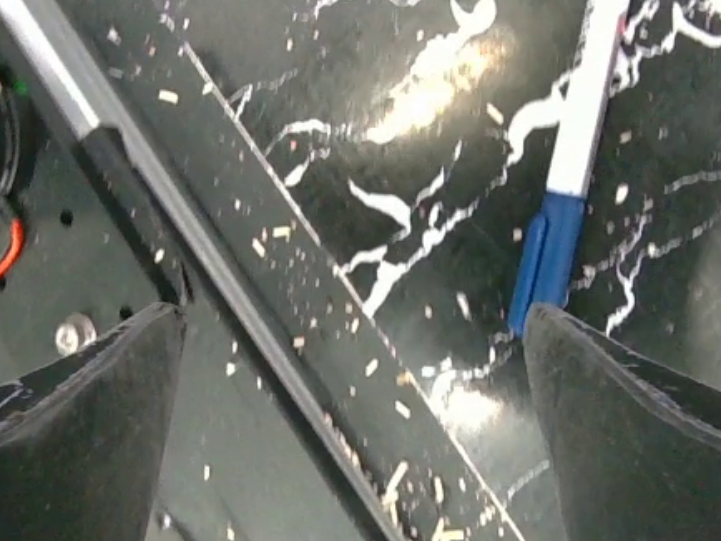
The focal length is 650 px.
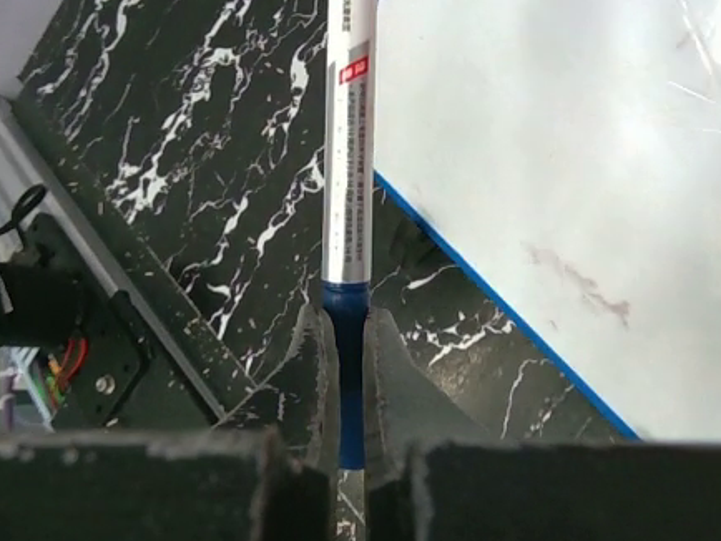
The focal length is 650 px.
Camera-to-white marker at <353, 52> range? 132mm
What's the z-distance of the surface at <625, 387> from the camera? 276mm
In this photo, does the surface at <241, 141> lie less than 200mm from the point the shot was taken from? nope
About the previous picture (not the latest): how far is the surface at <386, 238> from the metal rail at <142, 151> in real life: 94mm
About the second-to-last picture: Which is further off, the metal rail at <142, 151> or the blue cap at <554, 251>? the metal rail
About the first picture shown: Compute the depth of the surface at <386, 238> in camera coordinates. 199mm
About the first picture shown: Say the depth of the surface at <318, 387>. 219mm
